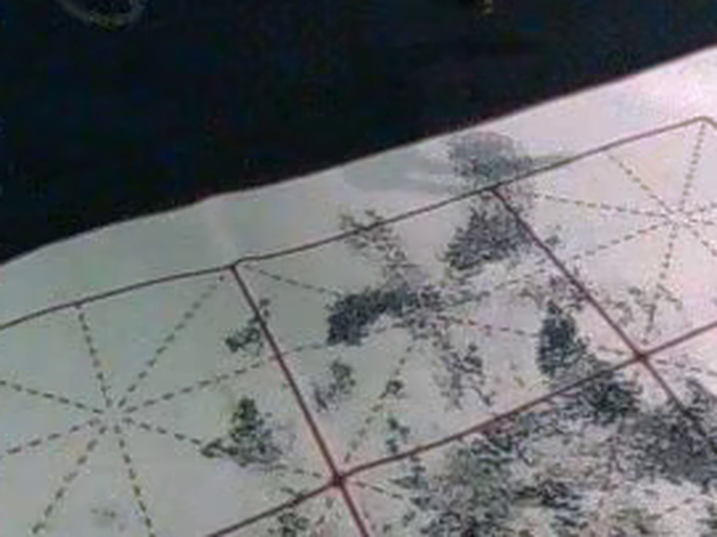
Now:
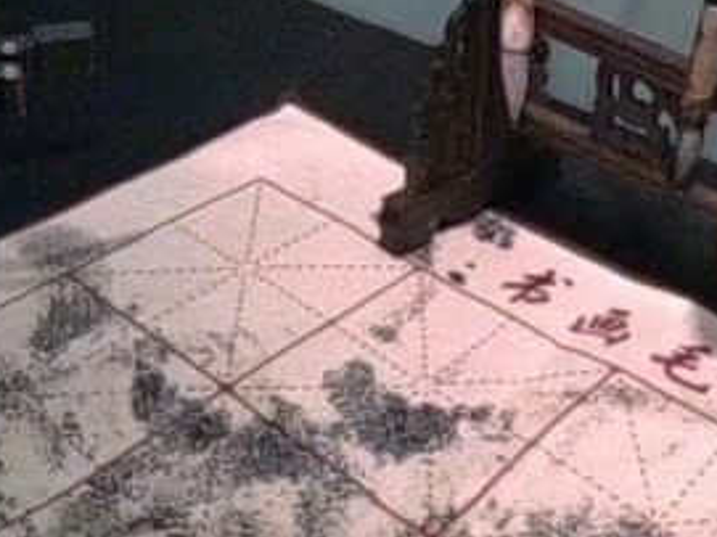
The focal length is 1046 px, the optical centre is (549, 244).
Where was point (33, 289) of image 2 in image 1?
[456, 198]
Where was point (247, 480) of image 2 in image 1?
[651, 474]
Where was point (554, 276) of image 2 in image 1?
out of view
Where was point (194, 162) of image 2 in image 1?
[635, 87]
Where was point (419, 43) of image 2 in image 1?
out of view
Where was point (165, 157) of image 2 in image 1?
[606, 76]
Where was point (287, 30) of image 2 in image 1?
out of view
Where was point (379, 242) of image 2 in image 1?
out of view
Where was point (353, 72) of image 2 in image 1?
out of view
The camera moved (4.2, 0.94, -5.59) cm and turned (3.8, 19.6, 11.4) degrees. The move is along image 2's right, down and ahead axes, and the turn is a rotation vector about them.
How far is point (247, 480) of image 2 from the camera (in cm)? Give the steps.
Match in image 1: (651, 474)
Lens distortion: small
Without the rotation = (651, 474) rotated by (-3.8, -19.6, -11.4) degrees = (342, 564)
Disparity in x = 342 - 247 = 95 px
Pixels from centre = 342 - 549 = -207 px
Depth = (focal length × move right - pixels from centre × move ahead) / disparity = (1046 × 4.2 - (-207) × (-5.59)) / 95 = (4393.2 - 1157.13) / 95 = 3236.07 / 95 = 34.1 cm
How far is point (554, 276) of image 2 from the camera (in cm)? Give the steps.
Match in image 1: out of view, so can't triangulate
Depth by eye ≈ 43.1 cm
